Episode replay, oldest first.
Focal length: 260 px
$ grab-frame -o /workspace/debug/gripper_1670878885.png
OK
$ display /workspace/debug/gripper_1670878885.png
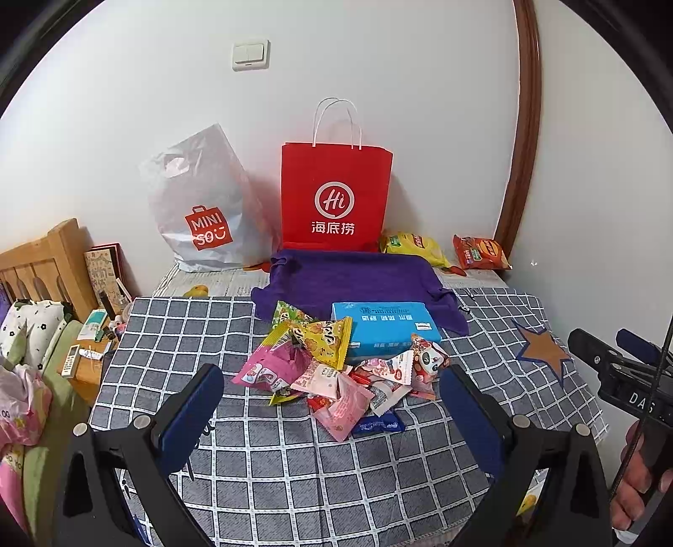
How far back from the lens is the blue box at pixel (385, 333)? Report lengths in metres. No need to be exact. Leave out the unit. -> 0.35
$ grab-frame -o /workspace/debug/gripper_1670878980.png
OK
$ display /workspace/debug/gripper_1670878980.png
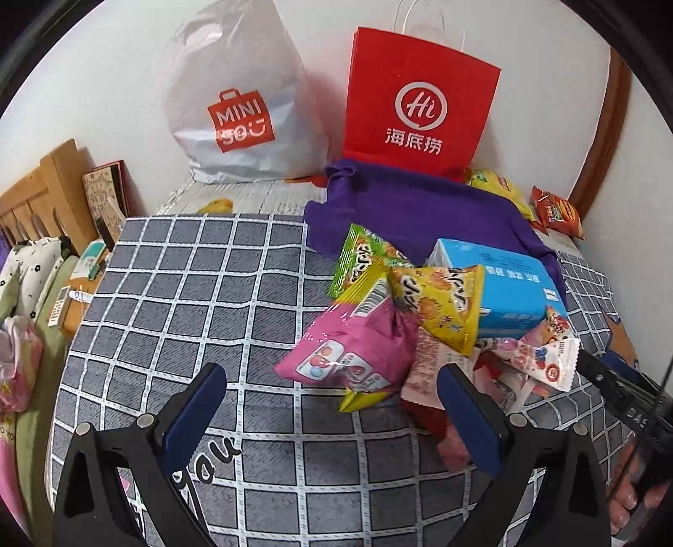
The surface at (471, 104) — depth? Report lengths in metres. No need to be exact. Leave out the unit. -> 0.28
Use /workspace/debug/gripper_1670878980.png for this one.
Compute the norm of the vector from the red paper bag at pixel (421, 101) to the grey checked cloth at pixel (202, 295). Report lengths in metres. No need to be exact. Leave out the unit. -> 0.40
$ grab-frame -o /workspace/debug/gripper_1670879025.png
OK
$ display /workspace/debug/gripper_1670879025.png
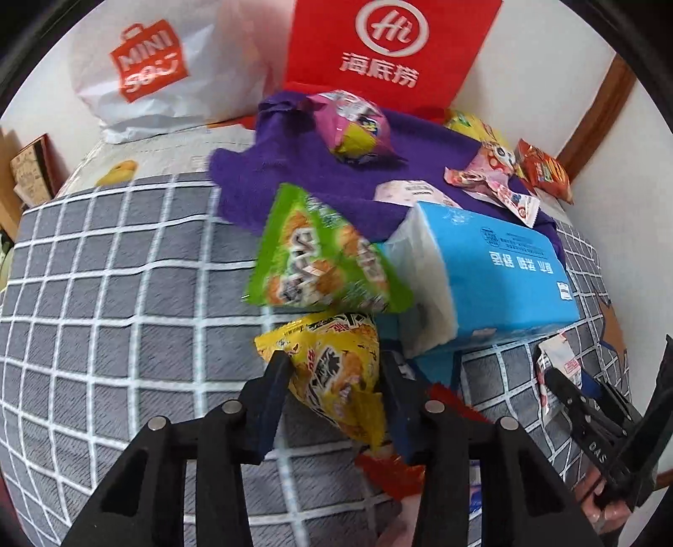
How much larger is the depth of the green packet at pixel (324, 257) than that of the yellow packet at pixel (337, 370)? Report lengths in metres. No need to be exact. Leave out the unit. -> 0.03
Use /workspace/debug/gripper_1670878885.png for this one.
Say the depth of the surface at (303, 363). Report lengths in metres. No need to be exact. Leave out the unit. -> 0.31
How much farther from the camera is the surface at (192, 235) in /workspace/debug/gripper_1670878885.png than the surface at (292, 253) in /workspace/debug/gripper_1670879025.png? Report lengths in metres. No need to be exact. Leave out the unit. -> 0.36
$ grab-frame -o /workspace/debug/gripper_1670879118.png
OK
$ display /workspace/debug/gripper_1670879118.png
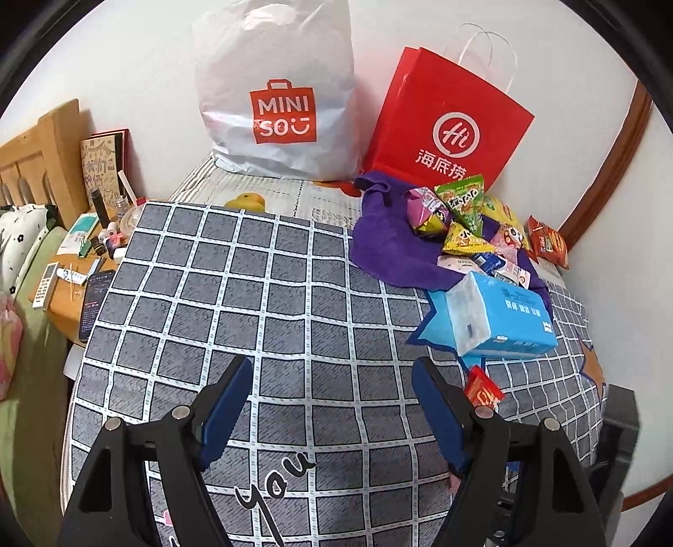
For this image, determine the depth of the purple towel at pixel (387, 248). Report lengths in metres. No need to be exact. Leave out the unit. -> 0.27
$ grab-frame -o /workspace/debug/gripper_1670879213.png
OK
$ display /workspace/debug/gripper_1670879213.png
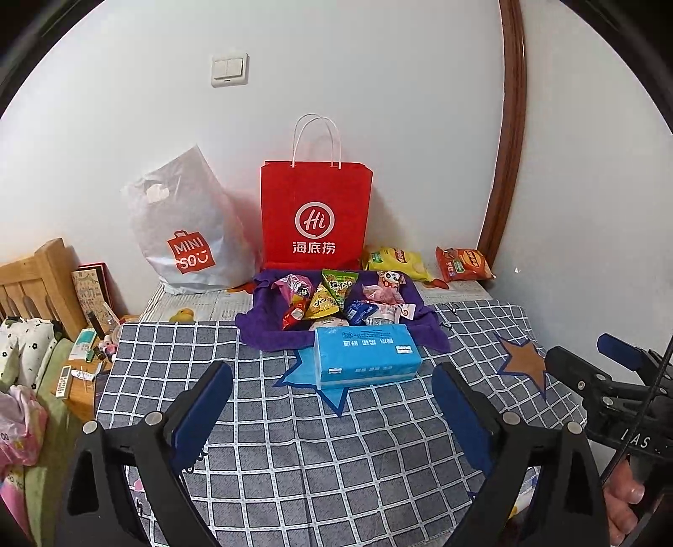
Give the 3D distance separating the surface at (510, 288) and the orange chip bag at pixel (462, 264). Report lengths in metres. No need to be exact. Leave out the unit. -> 0.20
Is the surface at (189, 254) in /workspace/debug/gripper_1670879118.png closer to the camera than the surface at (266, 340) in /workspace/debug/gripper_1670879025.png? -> no
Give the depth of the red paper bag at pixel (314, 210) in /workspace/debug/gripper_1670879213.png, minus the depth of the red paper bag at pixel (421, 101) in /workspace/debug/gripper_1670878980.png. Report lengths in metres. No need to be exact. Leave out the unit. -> 0.22
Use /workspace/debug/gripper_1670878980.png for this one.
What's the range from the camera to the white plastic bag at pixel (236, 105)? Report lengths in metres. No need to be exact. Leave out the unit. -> 0.28
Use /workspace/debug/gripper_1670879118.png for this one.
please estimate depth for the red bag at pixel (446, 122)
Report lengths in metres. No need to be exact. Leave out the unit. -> 0.32
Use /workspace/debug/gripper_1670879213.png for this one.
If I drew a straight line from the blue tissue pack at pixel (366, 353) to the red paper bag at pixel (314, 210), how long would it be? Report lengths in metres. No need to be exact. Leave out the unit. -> 0.32
